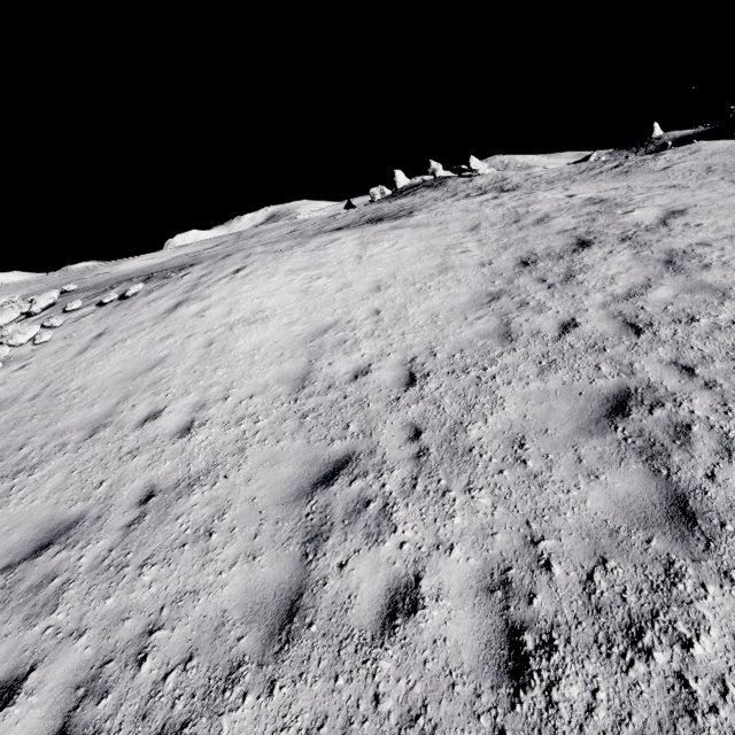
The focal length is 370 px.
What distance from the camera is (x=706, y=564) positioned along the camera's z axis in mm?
3324

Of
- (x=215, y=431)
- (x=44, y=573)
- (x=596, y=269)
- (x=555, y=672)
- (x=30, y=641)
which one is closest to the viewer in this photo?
(x=555, y=672)

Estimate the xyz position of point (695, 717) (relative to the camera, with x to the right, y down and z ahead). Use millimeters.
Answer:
(2304, 2457, 2582)

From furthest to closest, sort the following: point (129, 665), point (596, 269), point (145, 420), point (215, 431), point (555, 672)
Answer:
1. point (596, 269)
2. point (145, 420)
3. point (215, 431)
4. point (129, 665)
5. point (555, 672)

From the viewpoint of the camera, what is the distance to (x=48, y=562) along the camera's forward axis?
194 inches

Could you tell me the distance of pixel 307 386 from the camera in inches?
278

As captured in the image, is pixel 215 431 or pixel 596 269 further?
pixel 596 269

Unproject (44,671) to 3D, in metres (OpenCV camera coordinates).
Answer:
(-3.32, 3.12, 3.78)

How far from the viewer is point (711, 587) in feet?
10.4

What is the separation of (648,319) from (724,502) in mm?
4062

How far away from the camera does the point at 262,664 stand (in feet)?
11.2

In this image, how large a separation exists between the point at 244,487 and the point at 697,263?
10.5 meters

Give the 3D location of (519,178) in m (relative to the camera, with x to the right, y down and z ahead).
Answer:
(12.65, -15.71, 30.56)

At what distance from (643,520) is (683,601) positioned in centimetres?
76

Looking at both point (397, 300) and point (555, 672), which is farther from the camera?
point (397, 300)

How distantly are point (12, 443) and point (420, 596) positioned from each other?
8572 mm

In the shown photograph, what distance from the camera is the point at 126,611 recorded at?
161 inches

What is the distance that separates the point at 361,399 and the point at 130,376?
226 inches

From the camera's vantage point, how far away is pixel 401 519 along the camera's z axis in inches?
172

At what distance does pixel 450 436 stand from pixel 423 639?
2.54m

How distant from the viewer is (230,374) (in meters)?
7.72

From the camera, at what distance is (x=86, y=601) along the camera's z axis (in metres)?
4.32
